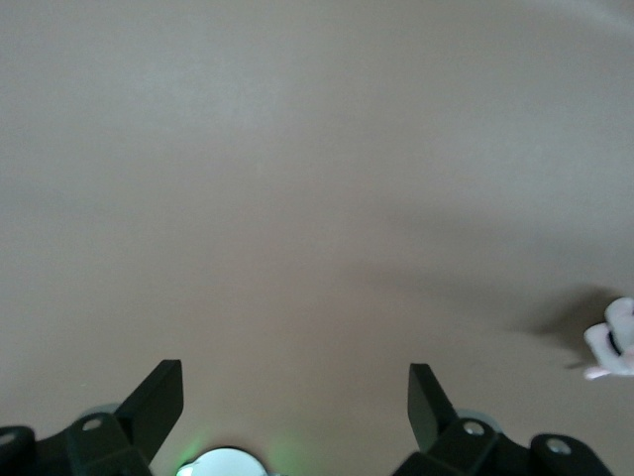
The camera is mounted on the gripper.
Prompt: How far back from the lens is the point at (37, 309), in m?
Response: About 0.640 meters

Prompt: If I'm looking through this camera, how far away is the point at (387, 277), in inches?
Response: About 23.9 inches

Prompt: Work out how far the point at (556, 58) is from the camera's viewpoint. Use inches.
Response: About 20.7 inches

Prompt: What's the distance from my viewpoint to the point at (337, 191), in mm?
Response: About 578 millimeters

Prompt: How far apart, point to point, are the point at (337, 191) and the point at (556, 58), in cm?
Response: About 35.4 centimeters

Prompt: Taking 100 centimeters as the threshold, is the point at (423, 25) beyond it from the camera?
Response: No

